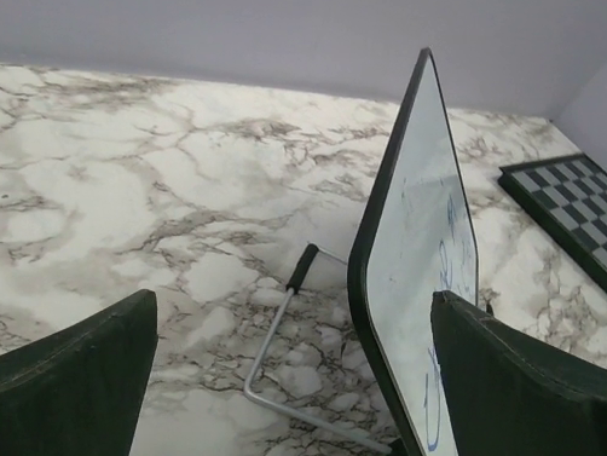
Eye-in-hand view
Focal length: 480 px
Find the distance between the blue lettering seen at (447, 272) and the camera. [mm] 305mm
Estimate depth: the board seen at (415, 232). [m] 0.239m
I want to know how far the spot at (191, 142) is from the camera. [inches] 17.6in
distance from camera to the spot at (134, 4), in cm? 44.2cm
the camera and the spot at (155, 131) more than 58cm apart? Nope
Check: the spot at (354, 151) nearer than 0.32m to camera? Nope
